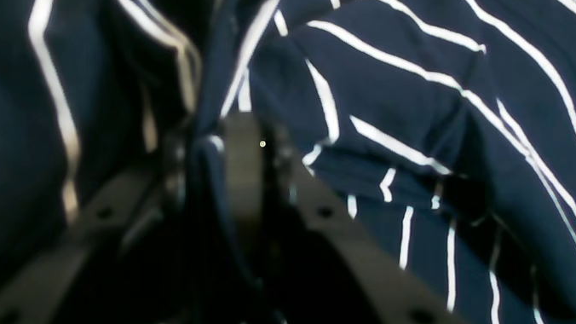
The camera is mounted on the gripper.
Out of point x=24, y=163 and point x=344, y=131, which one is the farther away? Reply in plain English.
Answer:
Point x=344, y=131 is deeper.
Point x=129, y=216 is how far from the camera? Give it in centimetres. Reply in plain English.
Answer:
It's about 8.1 cm away.
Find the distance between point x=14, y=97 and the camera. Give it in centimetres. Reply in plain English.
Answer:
It's about 12.2 cm away.
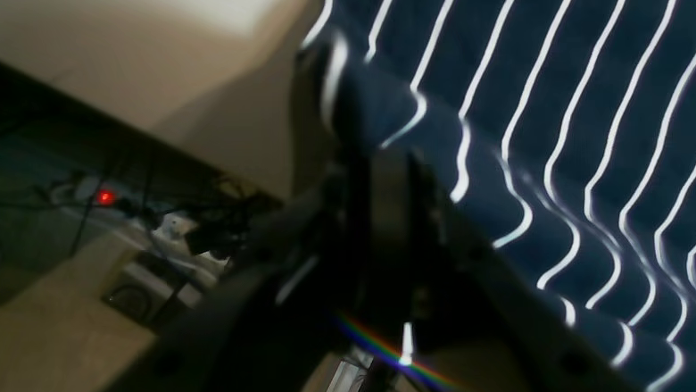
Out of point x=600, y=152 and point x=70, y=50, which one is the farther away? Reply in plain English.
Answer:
Point x=600, y=152 is deeper.
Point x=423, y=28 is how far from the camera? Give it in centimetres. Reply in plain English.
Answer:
It's about 19.5 cm away.
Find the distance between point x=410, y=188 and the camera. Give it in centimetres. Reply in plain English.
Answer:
It's about 10.0 cm away.
